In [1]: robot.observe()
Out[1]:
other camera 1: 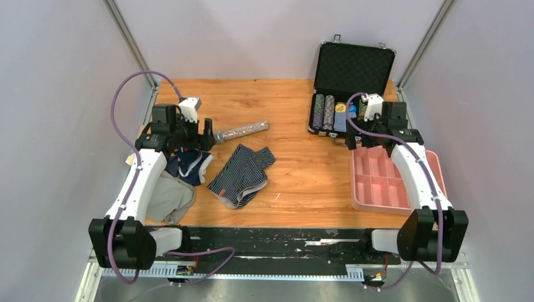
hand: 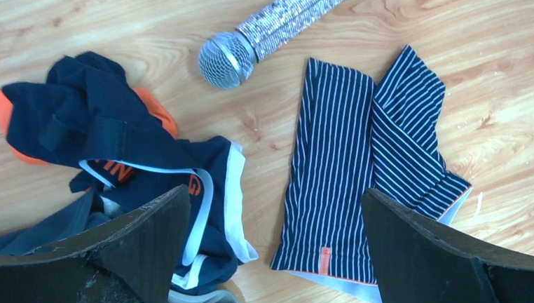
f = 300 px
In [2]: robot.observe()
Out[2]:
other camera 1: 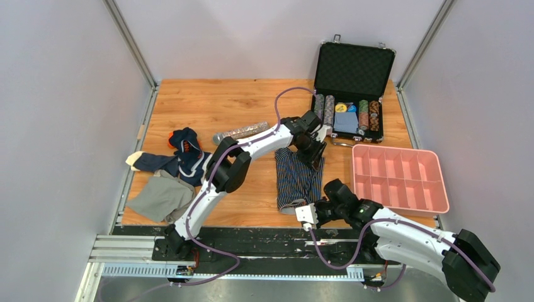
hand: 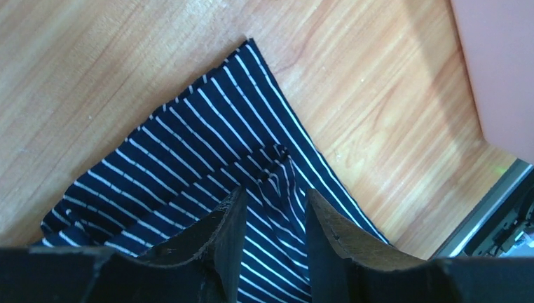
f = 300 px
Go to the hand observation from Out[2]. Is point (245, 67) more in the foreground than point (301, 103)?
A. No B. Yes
B
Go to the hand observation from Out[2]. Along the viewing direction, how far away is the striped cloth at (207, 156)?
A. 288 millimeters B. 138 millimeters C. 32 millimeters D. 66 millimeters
B
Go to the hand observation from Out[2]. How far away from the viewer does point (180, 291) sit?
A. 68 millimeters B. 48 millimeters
B
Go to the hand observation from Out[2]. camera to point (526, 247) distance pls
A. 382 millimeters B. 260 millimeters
A
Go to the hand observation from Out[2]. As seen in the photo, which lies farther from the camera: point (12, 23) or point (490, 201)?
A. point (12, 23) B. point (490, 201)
B
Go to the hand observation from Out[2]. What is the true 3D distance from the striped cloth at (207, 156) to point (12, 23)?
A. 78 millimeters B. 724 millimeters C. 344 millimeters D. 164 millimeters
A
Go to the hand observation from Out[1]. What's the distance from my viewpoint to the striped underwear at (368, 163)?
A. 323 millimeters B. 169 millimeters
A
